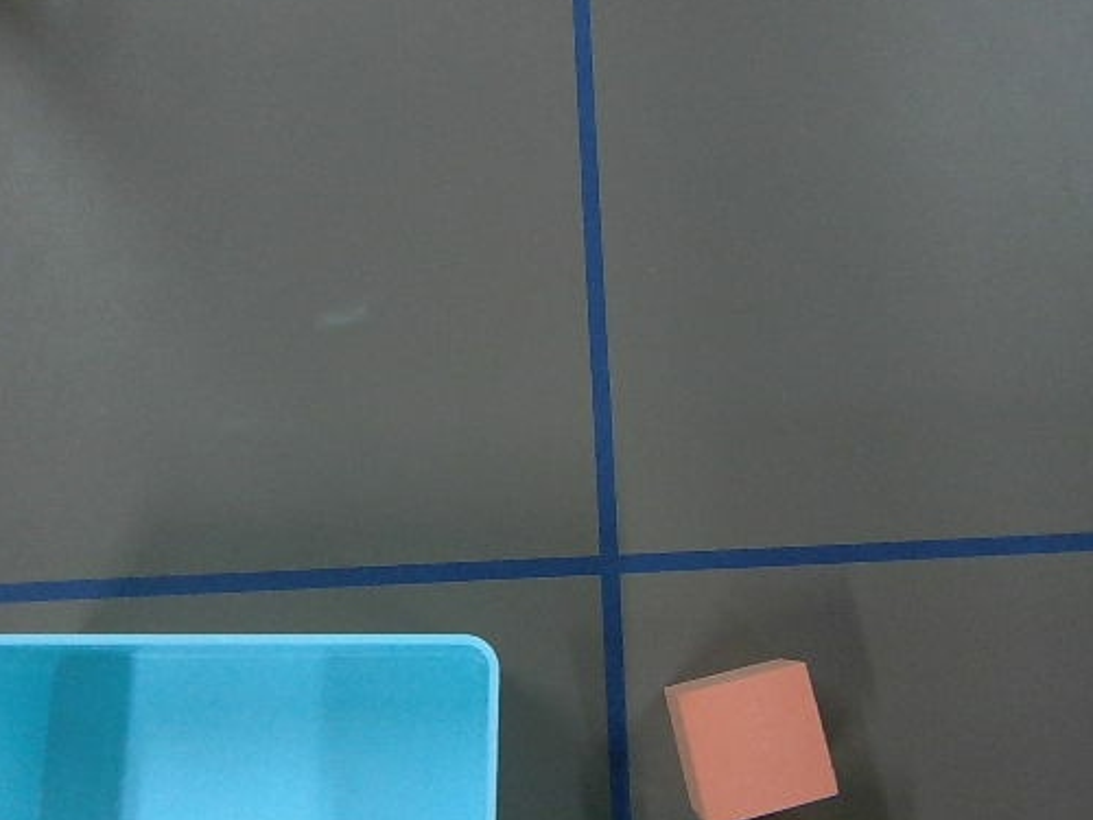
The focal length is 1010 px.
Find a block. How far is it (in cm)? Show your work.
Location: (750, 733)
Edge pixels: (679, 759), (821, 724)
Size in pixels = sqrt((821 - 679)^2 + (759 - 724)^2) = 146 px
Physical size ≈ 6.8 cm
Distance from the camera = focal length * physical size / size in pixels = 1010 * 6.8 / 146 = 47.0 cm
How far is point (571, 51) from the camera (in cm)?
60.5
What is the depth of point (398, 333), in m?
0.57
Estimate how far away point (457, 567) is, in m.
0.54
